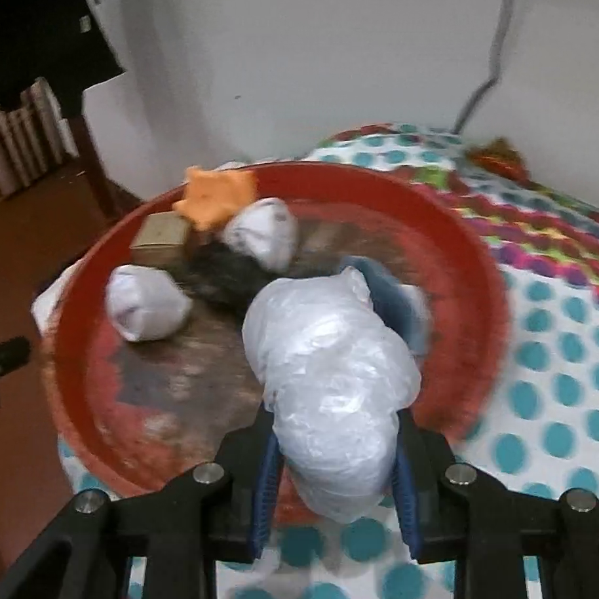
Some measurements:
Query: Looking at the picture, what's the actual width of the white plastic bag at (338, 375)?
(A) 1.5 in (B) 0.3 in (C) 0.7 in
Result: A
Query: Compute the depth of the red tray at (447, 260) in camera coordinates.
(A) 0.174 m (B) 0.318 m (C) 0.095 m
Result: B
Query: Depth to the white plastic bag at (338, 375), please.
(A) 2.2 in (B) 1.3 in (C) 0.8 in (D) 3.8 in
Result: D
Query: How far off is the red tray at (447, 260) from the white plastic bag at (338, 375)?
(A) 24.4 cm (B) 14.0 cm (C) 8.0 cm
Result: A
